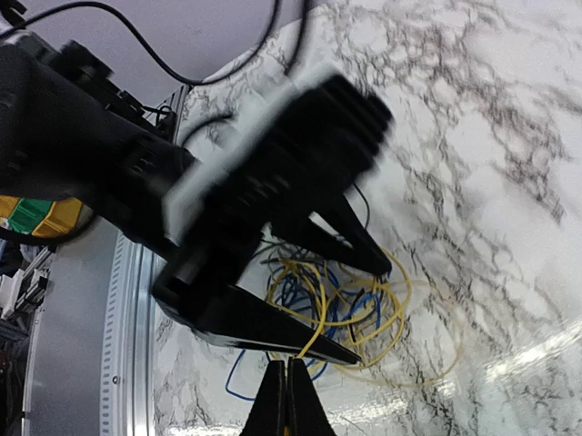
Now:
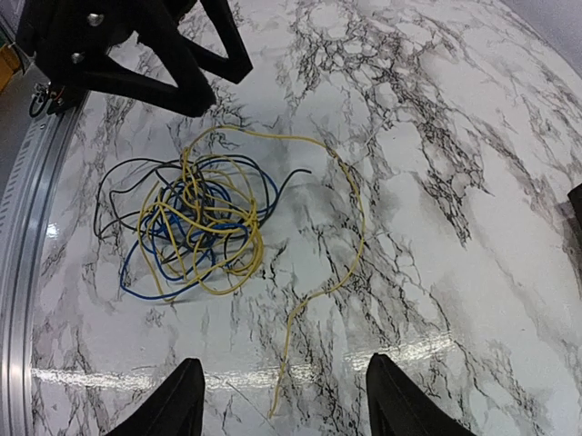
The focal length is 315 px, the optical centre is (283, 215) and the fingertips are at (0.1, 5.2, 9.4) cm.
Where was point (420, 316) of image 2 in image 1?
[529, 313]
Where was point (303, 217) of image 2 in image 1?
[393, 239]
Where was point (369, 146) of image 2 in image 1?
[441, 148]
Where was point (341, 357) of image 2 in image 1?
[453, 373]
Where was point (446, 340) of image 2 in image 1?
[560, 333]
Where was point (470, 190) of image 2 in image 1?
[553, 162]
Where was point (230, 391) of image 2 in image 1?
[345, 425]
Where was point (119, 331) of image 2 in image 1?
[234, 382]
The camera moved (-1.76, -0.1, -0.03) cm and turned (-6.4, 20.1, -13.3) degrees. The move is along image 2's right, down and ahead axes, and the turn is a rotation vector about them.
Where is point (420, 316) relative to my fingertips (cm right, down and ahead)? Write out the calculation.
Match in image 1: (529, 313)
Lens distortion: too large to triangulate
Estimated depth ≈ 18.8 cm
Right of the camera ≈ 9.1 cm
Down from the camera ≈ 6.7 cm
From the fingertips = (right, down, depth) - fingertips = (9.1, 6.7, 18.8) - (0.1, 5.2, 9.4) = (9.0, 1.5, 9.4) cm
If I closed now, would that point be between the fingertips? no
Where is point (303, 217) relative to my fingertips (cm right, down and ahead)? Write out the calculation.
Match in image 1: (393, 239)
Lens distortion: too large to triangulate
Estimated depth ≈ 23.4 cm
Right of the camera = (x - centre x) * depth / focal length = (303 - 283) * 23.4 / 315 = 1.5 cm
Down from the camera = (y - centre y) * depth / focal length = (217 - 215) * 23.4 / 315 = 0.1 cm
From the fingertips = (right, down, depth) - fingertips = (1.5, 0.1, 23.4) - (0.1, 5.2, 9.4) = (1.4, -5.1, 14.0) cm
If I closed now, would that point be between the fingertips? no
